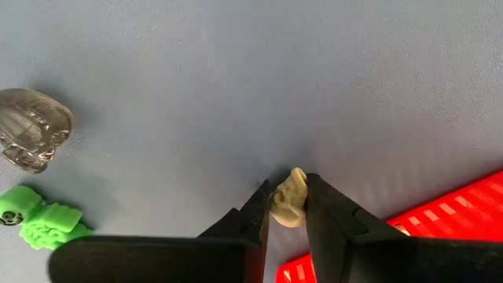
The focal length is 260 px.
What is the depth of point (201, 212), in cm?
11.1
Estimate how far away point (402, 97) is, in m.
0.094
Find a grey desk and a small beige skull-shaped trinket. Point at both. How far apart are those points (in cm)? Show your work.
Grey desk: pixel (236, 79), depth ≈ 8.4 cm
Small beige skull-shaped trinket: pixel (288, 200), depth ≈ 9.7 cm
Offset in the image plane ≈ 4.7 cm
Depth offset = 9.7 - 8.4 = 1.3 cm
Distance = sqrt(offset in the image plane^2 + depth offset^2) = sqrt(4.7^2 + 1.3^2) = 4.9 cm
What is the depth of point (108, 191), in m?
0.100
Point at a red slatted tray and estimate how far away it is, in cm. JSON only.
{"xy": [440, 220], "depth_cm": 10.5}
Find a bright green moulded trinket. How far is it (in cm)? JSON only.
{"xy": [43, 220], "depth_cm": 9.2}
